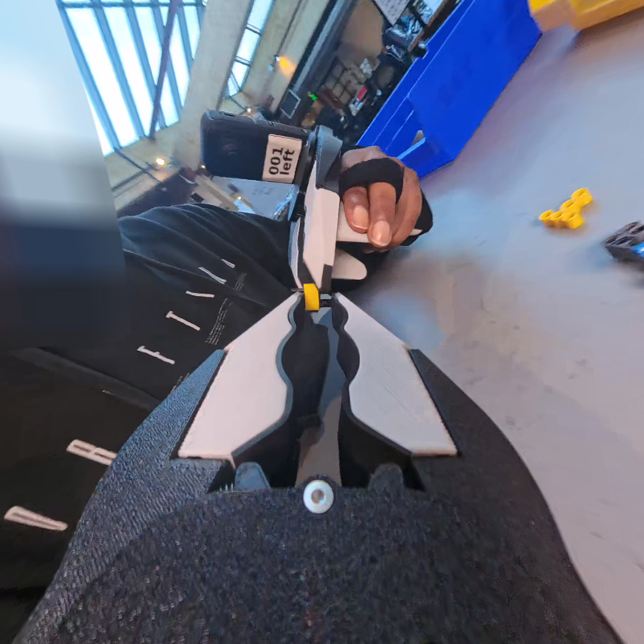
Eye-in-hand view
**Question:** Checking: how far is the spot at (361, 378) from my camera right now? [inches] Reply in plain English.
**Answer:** From the lens, the spot at (361, 378) is about 3.3 inches away.

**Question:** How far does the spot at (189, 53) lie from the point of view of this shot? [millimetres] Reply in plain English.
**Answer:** The distance from the camera to the spot at (189, 53) is 4748 millimetres.

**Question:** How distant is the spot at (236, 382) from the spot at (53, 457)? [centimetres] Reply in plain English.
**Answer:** The Euclidean distance from the spot at (53, 457) to the spot at (236, 382) measures 22.0 centimetres.

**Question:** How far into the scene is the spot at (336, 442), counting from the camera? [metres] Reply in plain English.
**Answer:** The distance between the lens and the spot at (336, 442) is 0.231 metres.

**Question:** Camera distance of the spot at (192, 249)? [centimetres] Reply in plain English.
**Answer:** Seen from the camera, the spot at (192, 249) lies at a depth of 33.5 centimetres.

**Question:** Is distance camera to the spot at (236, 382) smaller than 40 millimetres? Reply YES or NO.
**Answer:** NO

